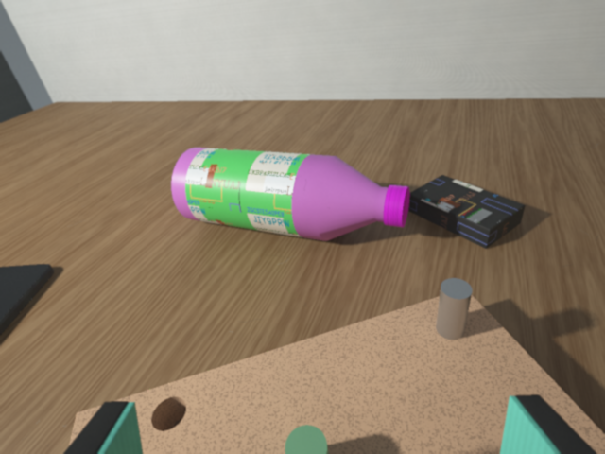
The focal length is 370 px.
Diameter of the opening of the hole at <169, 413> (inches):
0.7 in
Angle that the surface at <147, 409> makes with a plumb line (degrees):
89°
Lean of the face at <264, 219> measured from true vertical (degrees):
9°
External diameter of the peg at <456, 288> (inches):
0.6 in
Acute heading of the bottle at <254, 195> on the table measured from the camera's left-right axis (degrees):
23°
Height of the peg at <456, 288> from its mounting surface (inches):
1.2 in
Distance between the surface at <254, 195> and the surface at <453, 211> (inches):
6.0 in
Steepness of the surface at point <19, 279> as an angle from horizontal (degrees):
0°
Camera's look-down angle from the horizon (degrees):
35°
